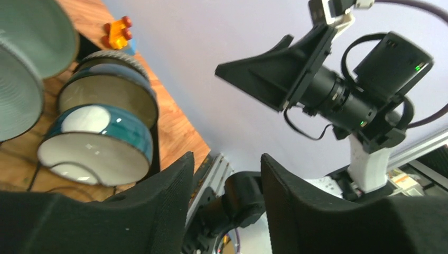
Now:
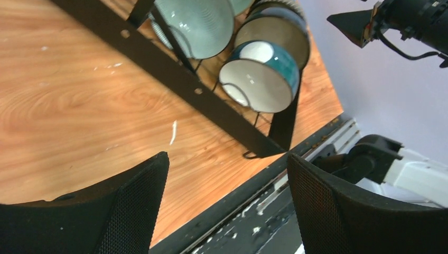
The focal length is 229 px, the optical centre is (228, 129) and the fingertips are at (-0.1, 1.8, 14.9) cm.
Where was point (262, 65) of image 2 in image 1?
[99, 136]
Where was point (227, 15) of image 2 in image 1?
[29, 77]
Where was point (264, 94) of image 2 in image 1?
[118, 162]
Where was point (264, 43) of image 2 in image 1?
[96, 108]
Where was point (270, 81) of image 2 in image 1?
[118, 148]
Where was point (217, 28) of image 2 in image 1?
[20, 95]
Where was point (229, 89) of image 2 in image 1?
[63, 170]
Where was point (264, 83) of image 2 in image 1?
[114, 149]
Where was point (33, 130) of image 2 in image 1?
out of view
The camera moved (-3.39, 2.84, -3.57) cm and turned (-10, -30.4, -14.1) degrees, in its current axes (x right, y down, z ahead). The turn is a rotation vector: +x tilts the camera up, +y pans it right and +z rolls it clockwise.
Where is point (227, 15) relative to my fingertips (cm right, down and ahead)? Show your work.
In image 1: (29, 77)
Lens distortion: small, but the point shifts too little to triangulate reliably
Estimated depth ≈ 28.1 cm
Right of the camera = (x − centre x) × depth ÷ focal length = (227 − 228) × 28.1 ÷ 229 = -0.1 cm
Down from the camera = (y − centre y) × depth ÷ focal length = (15 − 129) × 28.1 ÷ 229 = -14.0 cm
From the fingertips = (right, down, depth) − fingertips = (-0.1, -14.0, 28.1) − (-0.1, 1.8, 14.9) = (0.0, -15.8, 13.2) cm
Is that point where the fingertips would close? no
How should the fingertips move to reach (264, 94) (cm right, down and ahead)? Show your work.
In image 1: (118, 162)
Lens distortion: small, but the point shifts too little to triangulate reliably
Estimated depth ≈ 35.9 cm
Right of the camera ≈ 5.8 cm
Down from the camera ≈ -5.5 cm
From the fingertips = (right, down, depth) − fingertips = (5.8, -5.5, 35.9) − (-0.1, 1.8, 14.9) = (5.9, -7.3, 21.0) cm
Is that point where the fingertips would close? no
